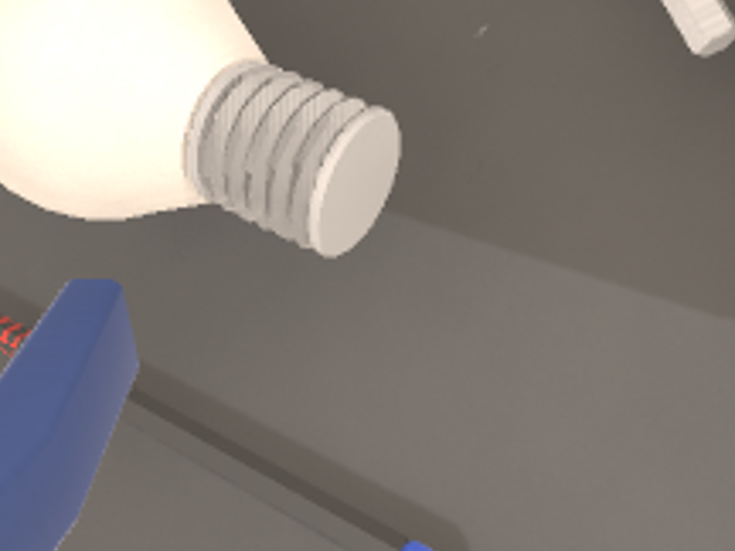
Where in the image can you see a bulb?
(148, 90)

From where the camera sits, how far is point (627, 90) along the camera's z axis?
12.8 centimetres

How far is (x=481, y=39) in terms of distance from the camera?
139 mm

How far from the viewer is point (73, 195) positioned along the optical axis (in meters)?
0.120

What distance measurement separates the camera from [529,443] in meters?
0.125

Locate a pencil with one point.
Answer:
(267, 484)

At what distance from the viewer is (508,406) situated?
12.7 cm

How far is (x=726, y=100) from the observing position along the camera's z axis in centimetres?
12.3
